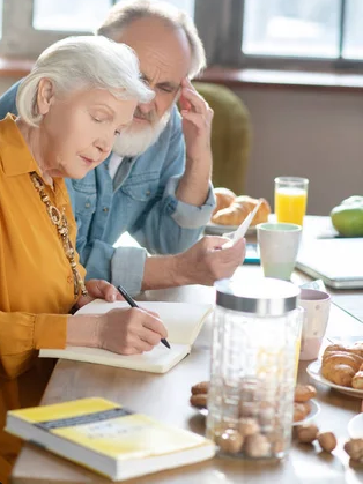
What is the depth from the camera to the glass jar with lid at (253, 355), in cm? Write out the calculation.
Edge pixels: (261, 277), (246, 458)
True size across the view ~ 24.0 cm
Size in the image = sqrt((261 - 246)**2 + (458 - 277)**2) = 182 px
Focal length ~ 1730 px
Distance from the camera = focal length * true size / size in the image = 1730 * 24.0 / 182 = 228.1 cm
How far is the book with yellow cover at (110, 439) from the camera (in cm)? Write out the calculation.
Edge pixels: (6, 419), (214, 454)
True size across the view ~ 27.1 cm
Size in the image = sqrt((214 - 6)**2 + (454 - 419)**2) = 211 px
Distance from the camera = focal length * true size / size in the image = 1730 * 27.1 / 211 = 222.2 cm
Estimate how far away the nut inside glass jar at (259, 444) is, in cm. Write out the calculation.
Edge pixels: (245, 445), (270, 445)
True size across the view ~ 3.3 cm
Size in the image = 270 - 245 = 25 px
Distance from the camera = focal length * true size / size in the image = 1730 * 3.3 / 25 = 228.4 cm
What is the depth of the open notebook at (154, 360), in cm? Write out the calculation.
Edge pixels: (41, 350), (189, 353)
True size across the view ~ 22.6 cm
Size in the image = sqrt((189 - 41)**2 + (353 - 350)**2) = 148 px
Distance from the camera = focal length * true size / size in the image = 1730 * 22.6 / 148 = 264.2 cm
